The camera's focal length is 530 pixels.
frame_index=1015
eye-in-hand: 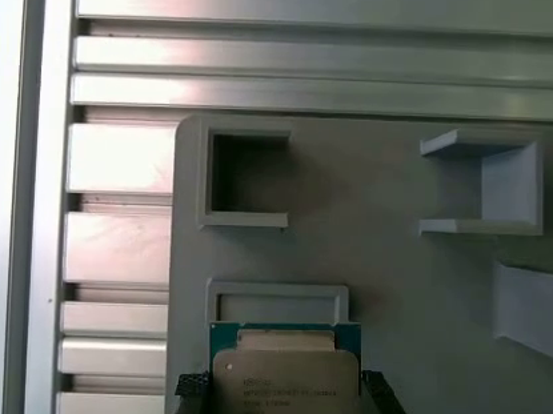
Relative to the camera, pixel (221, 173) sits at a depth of 227 mm.
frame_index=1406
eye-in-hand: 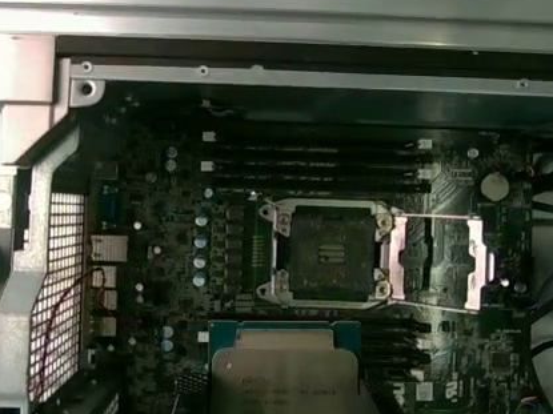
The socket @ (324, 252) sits 373 mm from the camera.
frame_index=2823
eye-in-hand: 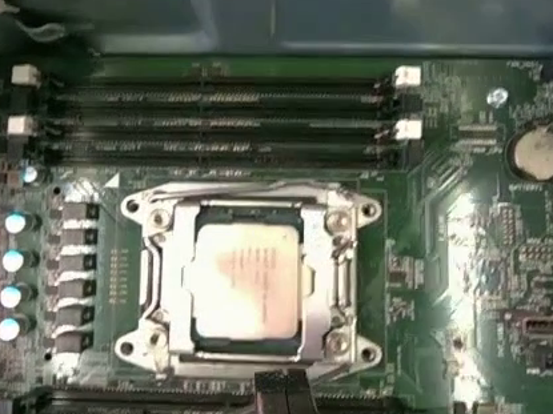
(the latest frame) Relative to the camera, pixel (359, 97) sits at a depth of 211 mm.
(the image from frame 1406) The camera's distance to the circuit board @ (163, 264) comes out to 368 mm.
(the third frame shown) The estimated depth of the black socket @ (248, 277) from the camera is 201 mm.
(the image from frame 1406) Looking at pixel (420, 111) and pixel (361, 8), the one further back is pixel (361, 8).
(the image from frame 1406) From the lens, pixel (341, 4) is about 399 mm away.
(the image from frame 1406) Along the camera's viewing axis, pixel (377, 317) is 376 mm out.
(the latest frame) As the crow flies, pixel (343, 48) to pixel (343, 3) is 37 mm.
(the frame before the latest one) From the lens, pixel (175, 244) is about 369 mm away.
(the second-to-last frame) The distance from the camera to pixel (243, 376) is 154 mm.
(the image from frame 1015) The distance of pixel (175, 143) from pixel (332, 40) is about 85 mm.
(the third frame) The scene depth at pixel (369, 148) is 210 mm.
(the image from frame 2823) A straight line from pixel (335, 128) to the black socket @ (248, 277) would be 68 mm long.
